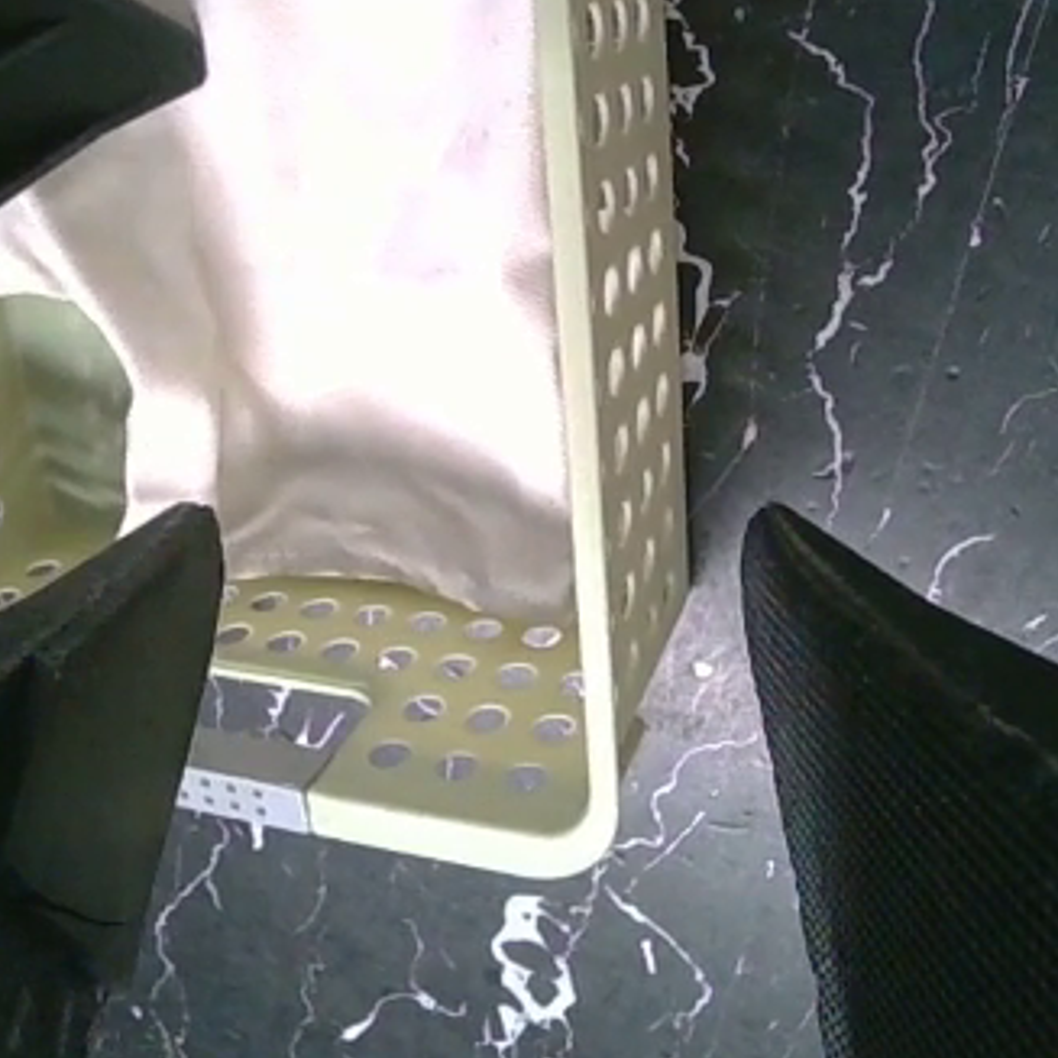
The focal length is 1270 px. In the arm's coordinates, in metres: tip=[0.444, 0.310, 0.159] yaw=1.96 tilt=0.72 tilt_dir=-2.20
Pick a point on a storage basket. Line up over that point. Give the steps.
Storage basket: pixel (600, 63)
Where the gripper would land: (759, 303)
Error right in the picture ≈ -0.014 m
Error up in the picture ≈ 0.052 m
Picture right, in the arm's axes = (cos(yaw), sin(yaw)) = (cos(1.96), sin(1.96)) = (-0.379, 0.925)
Picture up, in the arm's axes = (-sin(yaw), cos(yaw)) = (-0.925, -0.379)
Move = error right × picture right + error up × picture up = -0.014 × (-0.379, 0.925) + 0.052 × (-0.925, -0.379) = (-0.043, -0.033) m
Target = tip + move = (0.444, 0.310) + (-0.043, -0.033) = (0.401, 0.277) m
Distance to move = √((-0.043)² + (-0.033)²) = 0.054 m
Already lined up (within 0.02 m)? 0.054 ≥ 0.02, so no
